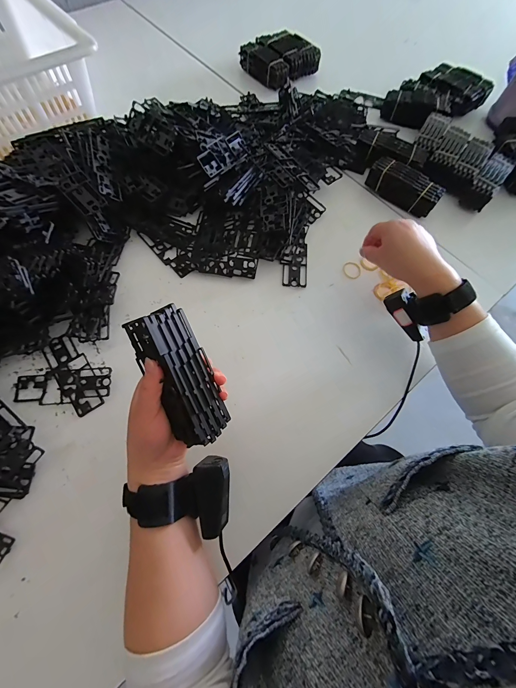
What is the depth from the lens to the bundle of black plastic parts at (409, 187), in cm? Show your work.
Opposite edges: (369, 168), (435, 205)
Physical size parallel to the image plane: about 13.6 cm
Apparent size = sqrt((435 - 369)^2 + (205 - 168)^2) = 76 px
Focal length: about 290 px
Distance = focal length * physical size / apparent size = 290 * 13.6 / 76 = 51.9 cm
